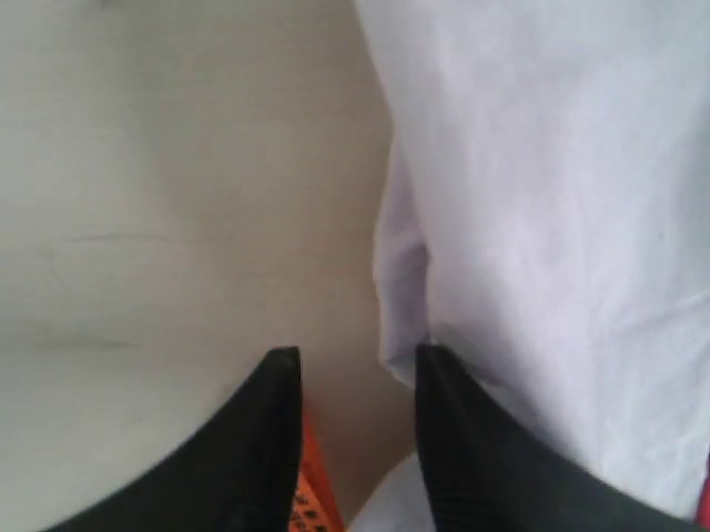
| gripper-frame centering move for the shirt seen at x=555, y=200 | 48 mm right, 34 mm up |
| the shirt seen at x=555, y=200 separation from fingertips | 65 mm |
